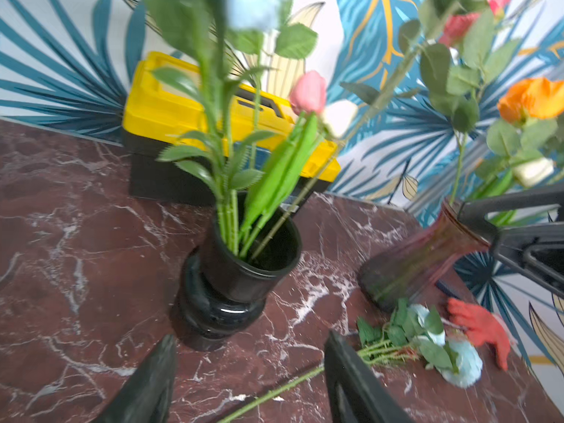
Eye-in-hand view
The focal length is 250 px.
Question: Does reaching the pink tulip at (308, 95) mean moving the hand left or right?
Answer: right

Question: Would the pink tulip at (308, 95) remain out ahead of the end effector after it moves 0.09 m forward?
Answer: yes

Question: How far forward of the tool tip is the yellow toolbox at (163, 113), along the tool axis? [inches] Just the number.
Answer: 10.8

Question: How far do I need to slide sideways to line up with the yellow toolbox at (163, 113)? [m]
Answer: left by 0.113

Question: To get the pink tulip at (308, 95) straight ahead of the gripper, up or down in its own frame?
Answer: up

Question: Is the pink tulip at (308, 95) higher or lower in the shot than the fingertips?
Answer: higher

